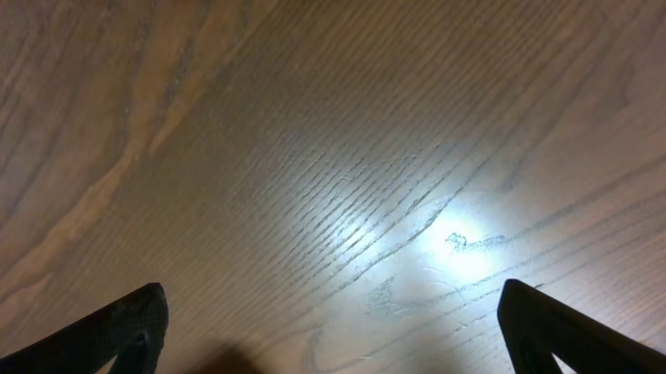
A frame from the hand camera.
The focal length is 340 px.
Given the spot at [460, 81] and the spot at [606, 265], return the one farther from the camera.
the spot at [606, 265]

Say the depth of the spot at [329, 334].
27.5 centimeters

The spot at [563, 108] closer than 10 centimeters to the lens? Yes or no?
no

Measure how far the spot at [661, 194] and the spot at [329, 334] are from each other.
25.0 centimeters

